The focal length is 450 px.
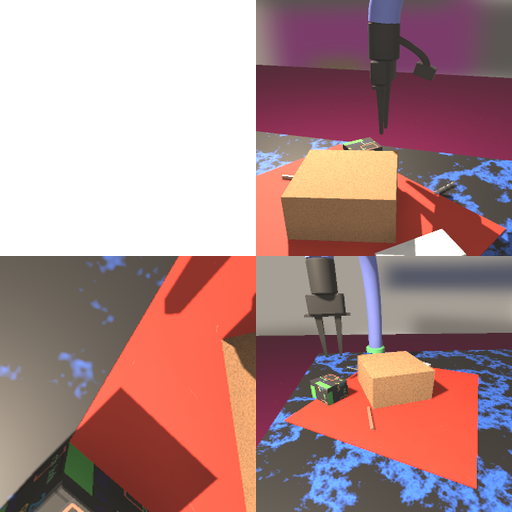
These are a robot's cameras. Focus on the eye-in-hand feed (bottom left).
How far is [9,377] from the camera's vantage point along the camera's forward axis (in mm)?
235

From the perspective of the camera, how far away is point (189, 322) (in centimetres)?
23.0

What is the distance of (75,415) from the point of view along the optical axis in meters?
0.24

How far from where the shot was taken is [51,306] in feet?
0.74

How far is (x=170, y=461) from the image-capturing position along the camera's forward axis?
9.81 inches
